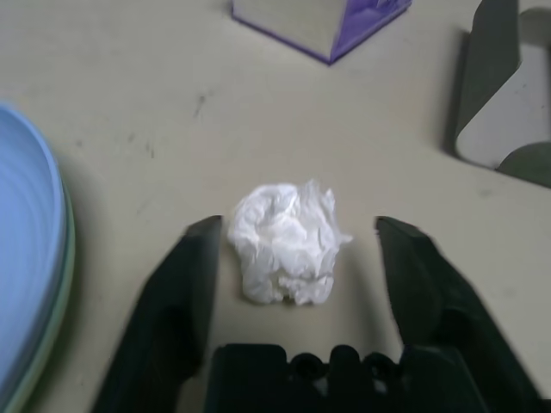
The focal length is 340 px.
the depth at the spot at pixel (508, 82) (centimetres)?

Close to 22.5 cm.

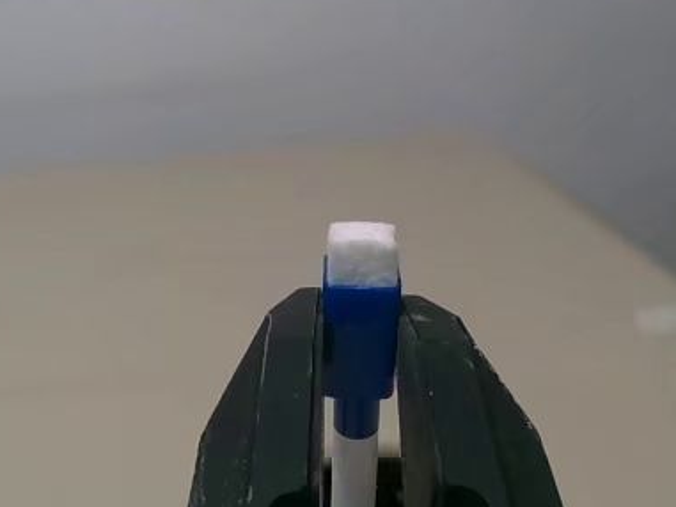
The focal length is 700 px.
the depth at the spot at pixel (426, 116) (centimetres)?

Close to 128.2 cm.

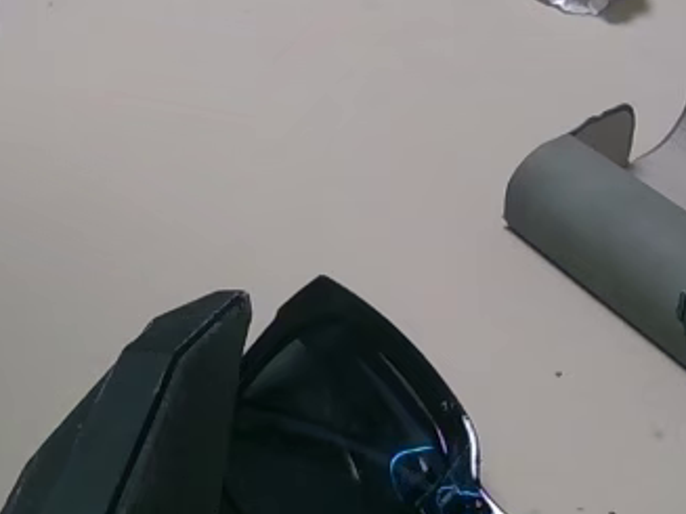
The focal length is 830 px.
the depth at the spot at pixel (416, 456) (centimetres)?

Close to 16.0 cm.

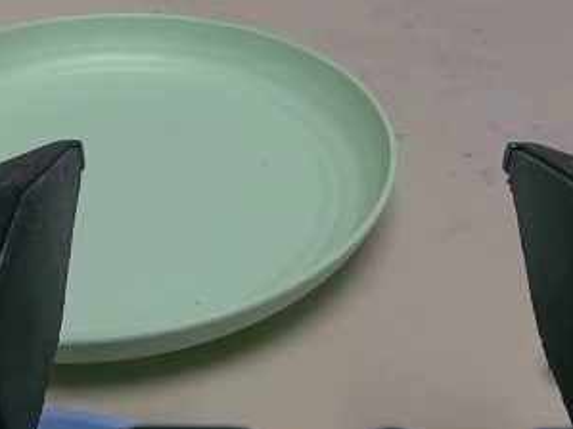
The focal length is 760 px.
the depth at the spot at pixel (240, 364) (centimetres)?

Close to 20.8 cm.

